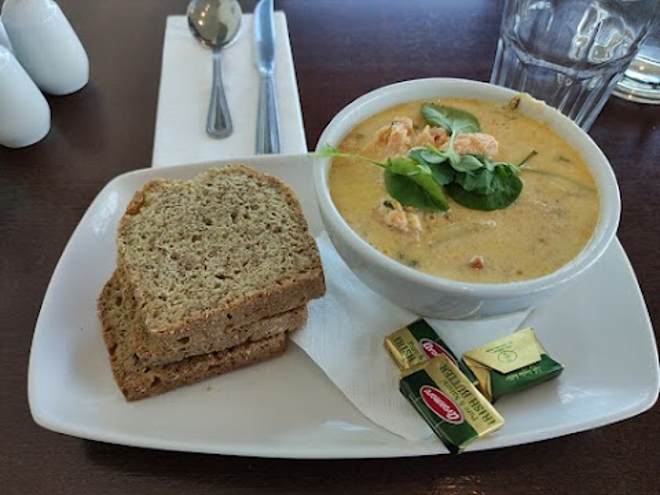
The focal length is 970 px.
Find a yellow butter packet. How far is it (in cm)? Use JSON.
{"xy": [510, 365], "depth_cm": 48.8}
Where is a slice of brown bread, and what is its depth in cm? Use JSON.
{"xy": [213, 259], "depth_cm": 52.5}
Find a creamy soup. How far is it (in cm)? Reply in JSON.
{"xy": [465, 228], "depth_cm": 49.6}
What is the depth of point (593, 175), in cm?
53.0
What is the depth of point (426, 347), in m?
0.497
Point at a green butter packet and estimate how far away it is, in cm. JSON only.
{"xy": [448, 403], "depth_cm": 46.9}
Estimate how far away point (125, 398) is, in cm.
48.7
